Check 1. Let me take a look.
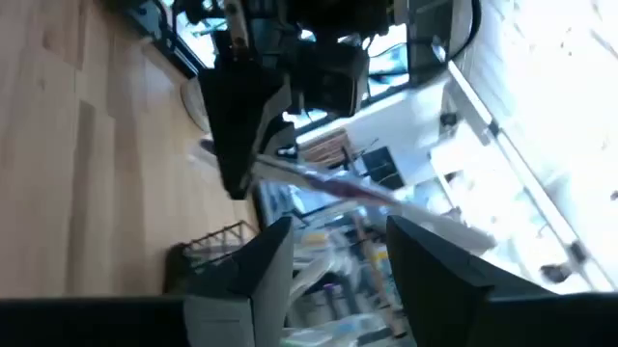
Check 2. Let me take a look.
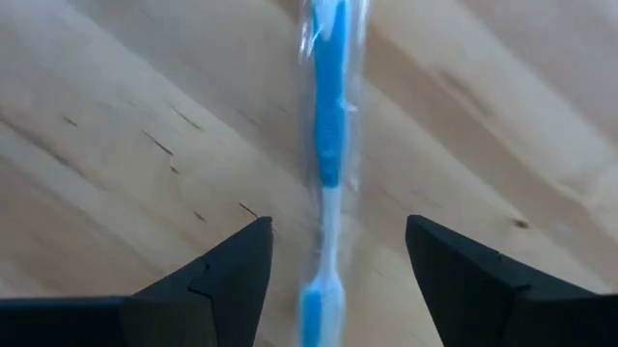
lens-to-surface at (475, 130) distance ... 107 millimetres
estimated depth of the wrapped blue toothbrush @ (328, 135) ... 102 millimetres
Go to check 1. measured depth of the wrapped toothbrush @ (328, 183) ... 183 millimetres
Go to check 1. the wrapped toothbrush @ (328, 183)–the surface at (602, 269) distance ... 4079 millimetres
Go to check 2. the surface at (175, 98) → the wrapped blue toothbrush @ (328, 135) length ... 51 millimetres
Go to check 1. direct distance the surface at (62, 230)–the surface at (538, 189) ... 4081 millimetres
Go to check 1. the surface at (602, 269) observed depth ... 3020 millimetres
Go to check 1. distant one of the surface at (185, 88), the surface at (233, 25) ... The surface at (185, 88)
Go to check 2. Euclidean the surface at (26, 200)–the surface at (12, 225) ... 10 millimetres
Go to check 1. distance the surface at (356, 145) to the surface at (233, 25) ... 4938 millimetres
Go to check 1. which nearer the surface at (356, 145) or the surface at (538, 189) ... The surface at (538, 189)
